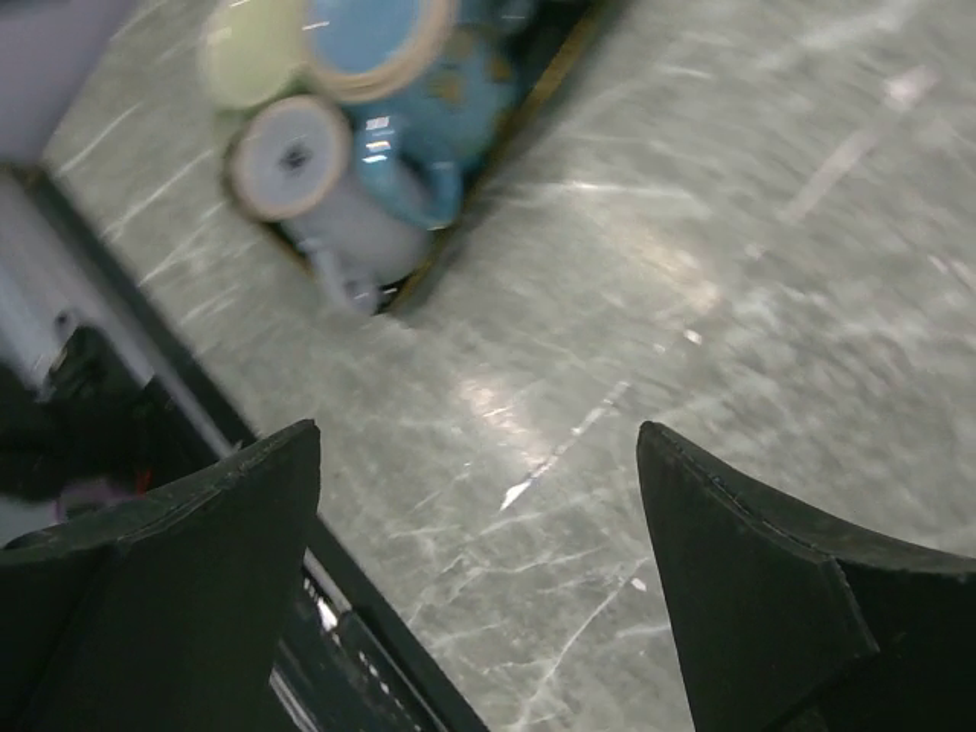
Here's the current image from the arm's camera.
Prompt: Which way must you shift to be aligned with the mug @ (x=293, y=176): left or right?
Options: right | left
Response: left

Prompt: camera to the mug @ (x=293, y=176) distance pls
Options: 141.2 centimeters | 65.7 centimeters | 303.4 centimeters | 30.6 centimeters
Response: 30.6 centimeters

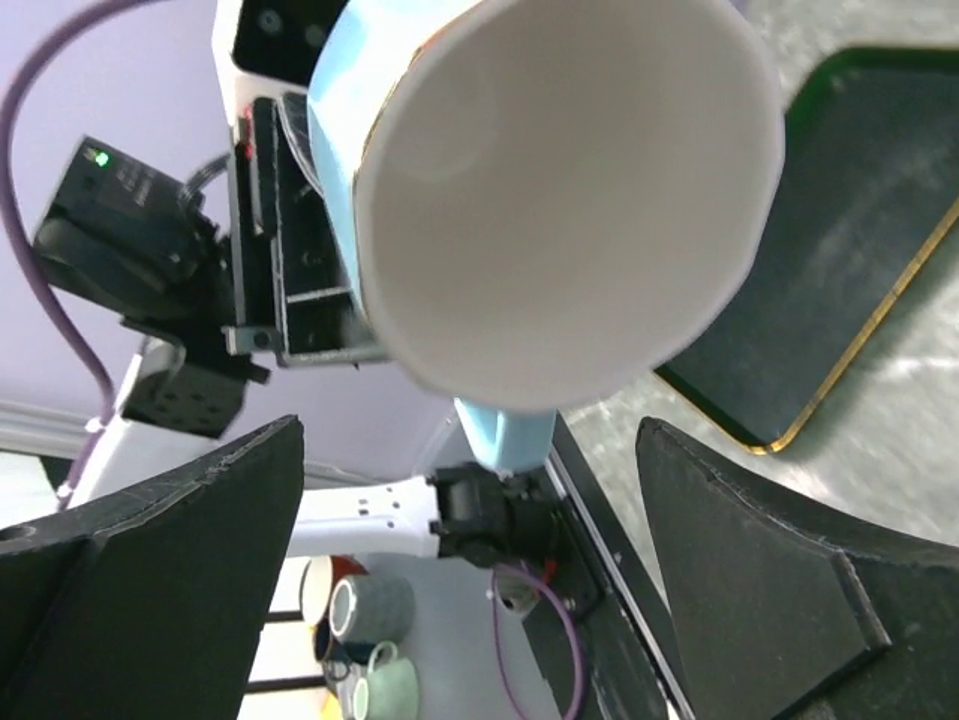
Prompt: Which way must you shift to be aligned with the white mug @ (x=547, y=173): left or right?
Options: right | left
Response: right

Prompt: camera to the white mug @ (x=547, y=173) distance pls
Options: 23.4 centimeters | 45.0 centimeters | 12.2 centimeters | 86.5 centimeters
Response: 12.2 centimeters

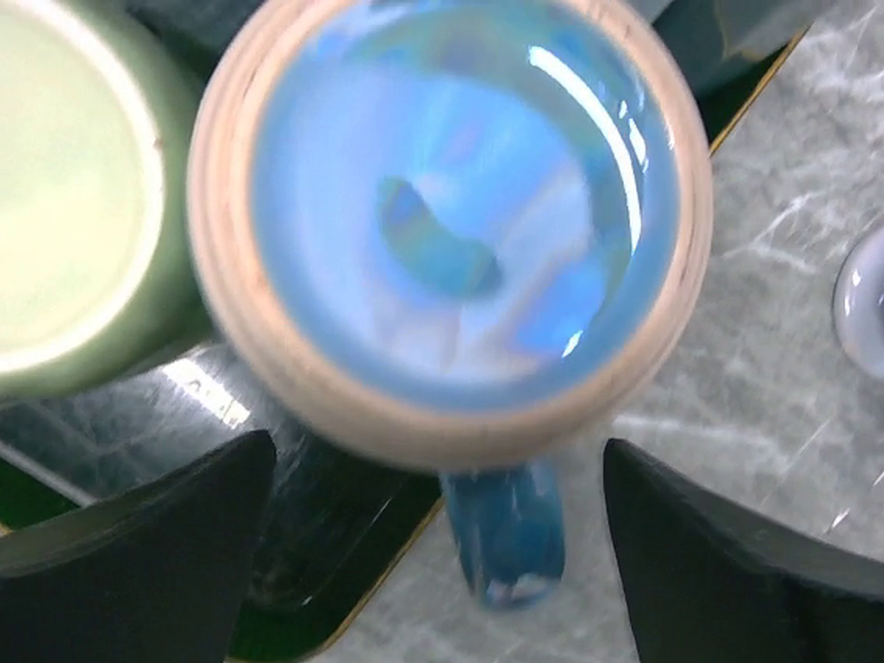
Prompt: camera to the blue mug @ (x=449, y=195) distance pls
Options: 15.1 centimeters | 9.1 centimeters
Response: 9.1 centimeters

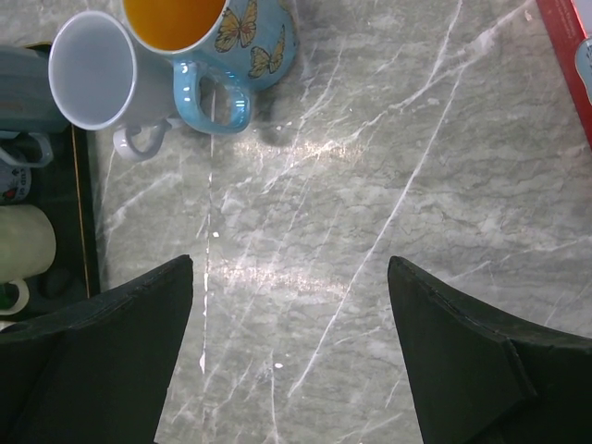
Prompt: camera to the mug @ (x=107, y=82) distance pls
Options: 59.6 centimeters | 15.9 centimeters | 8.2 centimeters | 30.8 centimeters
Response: 30.8 centimeters

